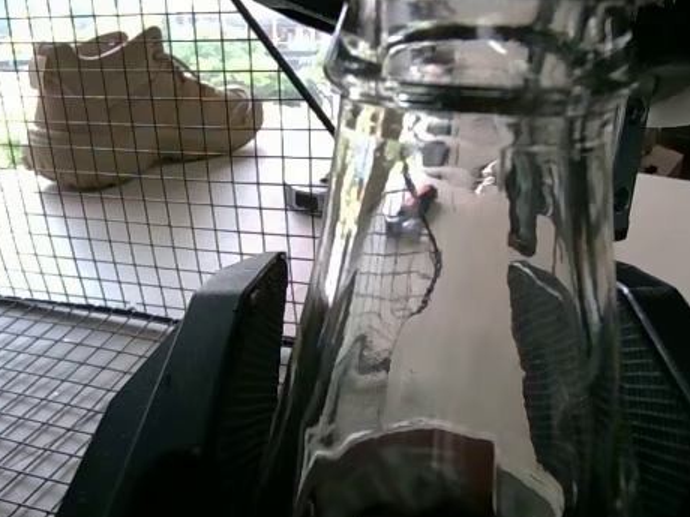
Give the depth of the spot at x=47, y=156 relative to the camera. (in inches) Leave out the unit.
19.6
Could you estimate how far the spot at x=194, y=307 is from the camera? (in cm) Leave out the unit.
7.6
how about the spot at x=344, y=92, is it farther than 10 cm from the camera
No
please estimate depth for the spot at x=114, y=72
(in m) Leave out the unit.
0.496
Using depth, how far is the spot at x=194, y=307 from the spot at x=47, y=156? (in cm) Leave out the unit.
49.0
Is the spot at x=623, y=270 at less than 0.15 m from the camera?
Yes
